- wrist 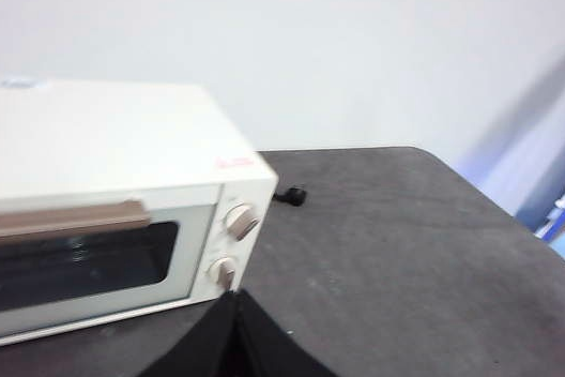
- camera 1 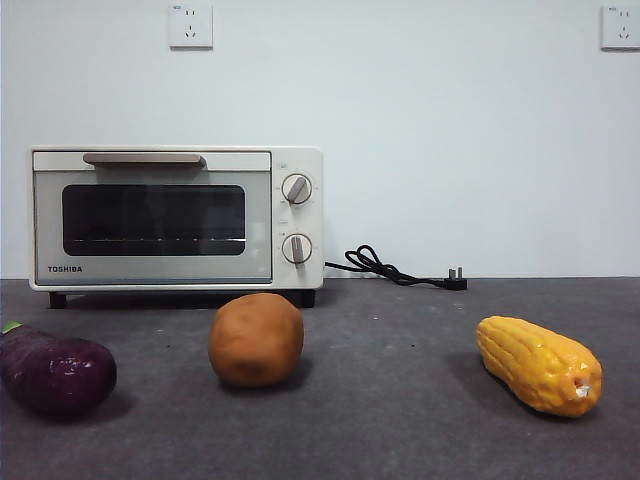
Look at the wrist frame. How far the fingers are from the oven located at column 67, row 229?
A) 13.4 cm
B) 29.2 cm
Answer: B
